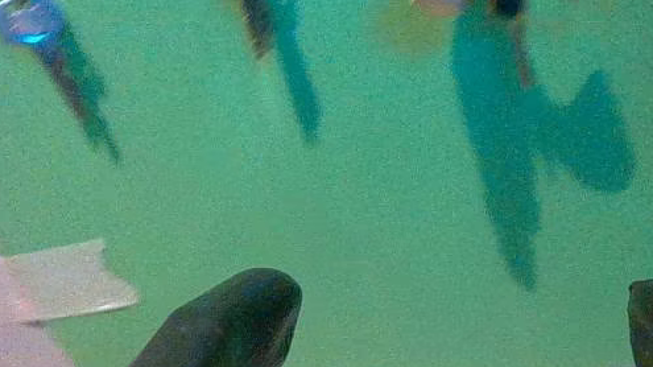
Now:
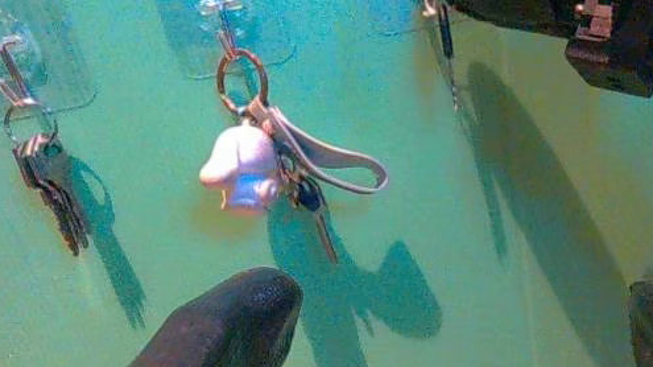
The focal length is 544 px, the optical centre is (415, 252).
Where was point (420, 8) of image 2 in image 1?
out of view
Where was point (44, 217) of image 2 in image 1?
[234, 9]
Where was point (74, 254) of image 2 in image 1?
[258, 55]
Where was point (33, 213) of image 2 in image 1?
[225, 4]
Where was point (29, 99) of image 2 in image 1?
out of view
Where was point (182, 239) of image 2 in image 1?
[363, 48]
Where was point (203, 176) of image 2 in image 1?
out of view
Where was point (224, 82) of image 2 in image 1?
out of view
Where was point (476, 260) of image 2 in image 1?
out of view
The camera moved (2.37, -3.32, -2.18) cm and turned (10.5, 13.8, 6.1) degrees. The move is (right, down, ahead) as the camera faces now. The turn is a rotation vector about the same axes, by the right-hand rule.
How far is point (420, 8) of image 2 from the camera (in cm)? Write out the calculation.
Match in image 1: out of view, so can't triangulate
Depth ≈ 25.0 cm
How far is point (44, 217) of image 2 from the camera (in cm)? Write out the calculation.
Match in image 1: (234, 9)
Lens distortion: small
Corrected for the turn = (234, 9) rotated by (-10.5, -13.8, -6.1) degrees = (68, 128)
Parallax in y = 128 − 217 = -89 px
Pixels from centre = 128 − 252 = -124 px
Depth = (focal length × move down − pixels from centre × move ahead) / parallax = (544 × (-3.32) − (-124) × (-2.18)) / (-89) = (-1806.08 − 270.32) / (-89) = -2076.4 / (-89) = 23.3 cm
